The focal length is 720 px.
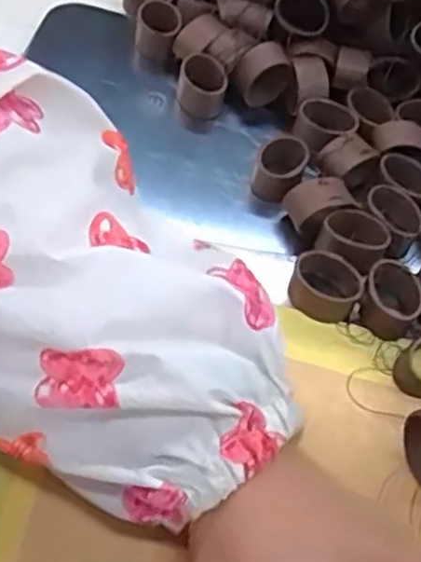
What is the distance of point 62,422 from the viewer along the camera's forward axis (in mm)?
234

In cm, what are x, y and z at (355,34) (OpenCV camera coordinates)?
(8.2, -13.8, 39.3)

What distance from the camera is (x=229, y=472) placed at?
0.220 metres

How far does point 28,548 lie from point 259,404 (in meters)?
0.095

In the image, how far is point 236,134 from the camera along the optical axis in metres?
0.383

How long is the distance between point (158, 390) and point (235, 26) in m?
0.249

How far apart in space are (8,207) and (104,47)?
0.199 meters

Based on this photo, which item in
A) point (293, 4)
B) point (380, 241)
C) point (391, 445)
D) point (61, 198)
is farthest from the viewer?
point (293, 4)

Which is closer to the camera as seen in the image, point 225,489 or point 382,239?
point 225,489

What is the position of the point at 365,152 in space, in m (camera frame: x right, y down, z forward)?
(0.078, -0.065, 0.354)

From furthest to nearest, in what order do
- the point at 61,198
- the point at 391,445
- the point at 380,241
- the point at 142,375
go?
the point at 380,241
the point at 391,445
the point at 61,198
the point at 142,375

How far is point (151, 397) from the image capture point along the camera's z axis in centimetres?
21.8

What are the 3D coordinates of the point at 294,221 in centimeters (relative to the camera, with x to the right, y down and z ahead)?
(4.1, -2.9, 34.6)

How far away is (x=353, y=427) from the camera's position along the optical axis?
0.299 meters

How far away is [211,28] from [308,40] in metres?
0.055

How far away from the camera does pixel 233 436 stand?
22.1cm

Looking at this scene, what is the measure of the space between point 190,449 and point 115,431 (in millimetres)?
27

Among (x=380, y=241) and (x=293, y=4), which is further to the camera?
(x=293, y=4)

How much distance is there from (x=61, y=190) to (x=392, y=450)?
0.550ft

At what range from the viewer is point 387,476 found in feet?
0.944

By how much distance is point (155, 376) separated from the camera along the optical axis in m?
0.218

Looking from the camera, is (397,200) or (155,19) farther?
(155,19)

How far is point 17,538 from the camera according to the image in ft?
0.823
